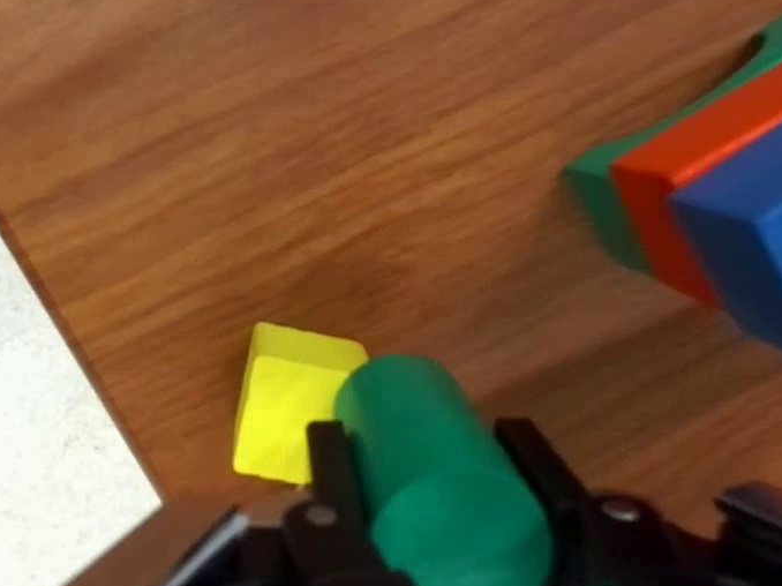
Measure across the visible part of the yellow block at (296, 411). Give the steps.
Physical size ≈ 3.5 cm
Edges: (282, 481), (312, 334)
Size in pixels = √((312 − 282)² + (481 − 334)²) = 150 px
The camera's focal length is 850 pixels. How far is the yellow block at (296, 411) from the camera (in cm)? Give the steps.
Distance = focal length × physical size / size in pixels = 850 × 3.5 / 150 = 19.8 cm
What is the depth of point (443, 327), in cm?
20.9
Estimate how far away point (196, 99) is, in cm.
19.2
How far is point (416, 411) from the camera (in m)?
0.154
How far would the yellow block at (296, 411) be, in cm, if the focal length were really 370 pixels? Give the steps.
Distance = focal length × physical size / size in pixels = 370 × 3.5 / 150 = 8.6 cm
